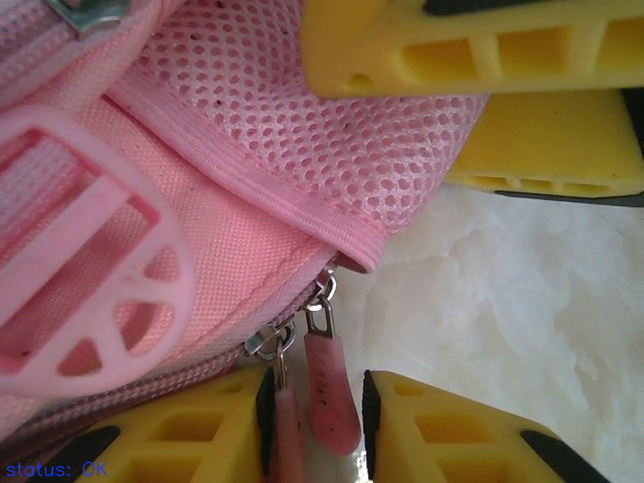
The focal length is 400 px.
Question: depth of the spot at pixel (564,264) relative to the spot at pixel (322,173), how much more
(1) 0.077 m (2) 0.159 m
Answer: 1

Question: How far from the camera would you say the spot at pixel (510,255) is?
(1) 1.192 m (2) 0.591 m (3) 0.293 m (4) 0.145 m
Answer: 4

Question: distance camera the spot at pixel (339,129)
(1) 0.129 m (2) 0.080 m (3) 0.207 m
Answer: 2

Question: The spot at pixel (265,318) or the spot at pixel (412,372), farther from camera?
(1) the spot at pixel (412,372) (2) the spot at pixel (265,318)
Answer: 1

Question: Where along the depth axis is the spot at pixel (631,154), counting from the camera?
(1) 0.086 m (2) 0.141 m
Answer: 1

